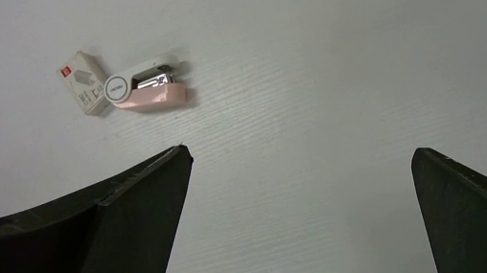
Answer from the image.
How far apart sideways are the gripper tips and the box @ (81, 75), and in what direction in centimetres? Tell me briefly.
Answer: Maybe 19.8 cm to the left.
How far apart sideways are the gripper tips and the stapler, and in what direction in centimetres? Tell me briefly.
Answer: Maybe 12.8 cm to the left.
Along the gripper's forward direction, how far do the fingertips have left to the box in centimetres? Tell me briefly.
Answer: Still 15.9 cm.
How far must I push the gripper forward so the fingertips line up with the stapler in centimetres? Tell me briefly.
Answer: Estimated 13.4 cm.
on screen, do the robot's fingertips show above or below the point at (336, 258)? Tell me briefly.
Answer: In the camera image, the robot's fingertips are above the point at (336, 258).
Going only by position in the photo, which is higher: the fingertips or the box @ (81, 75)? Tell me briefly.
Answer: In the photo, the box @ (81, 75) appears higher than the fingertips.
